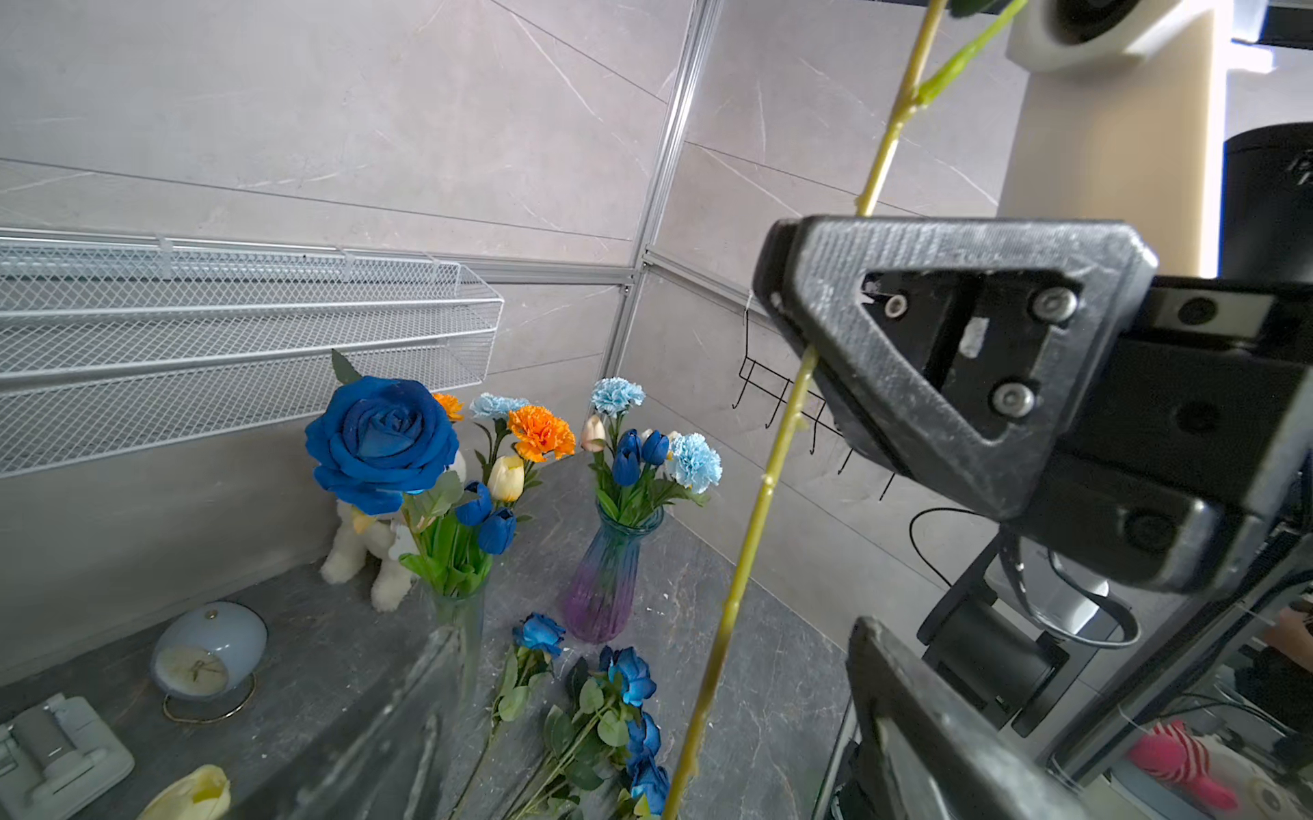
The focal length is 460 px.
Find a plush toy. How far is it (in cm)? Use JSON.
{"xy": [380, 536], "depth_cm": 62.0}
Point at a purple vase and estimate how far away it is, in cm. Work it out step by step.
Pixel: (599, 599)
Edges: (582, 559), (636, 578)
Apparent size = sqrt((636 - 582)^2 + (578 - 559)^2) = 57 px
True size: about 8.4 cm
Depth = focal length * true size / apparent size = 460 * 8.4 / 57 = 67.8 cm
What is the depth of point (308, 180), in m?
0.502
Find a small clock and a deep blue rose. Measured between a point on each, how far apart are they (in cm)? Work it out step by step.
Small clock: pixel (212, 644), depth: about 46.1 cm
Deep blue rose: pixel (380, 442), depth: about 23.8 cm
Offset in the image plane: about 37.1 cm
Depth offset = 46.1 - 23.8 = 22.3 cm
Distance = sqrt(offset in the image plane^2 + depth offset^2) = sqrt(37.1^2 + 22.3^2) = 43.3 cm
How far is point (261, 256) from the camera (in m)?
0.490
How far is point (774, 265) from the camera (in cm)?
9.4
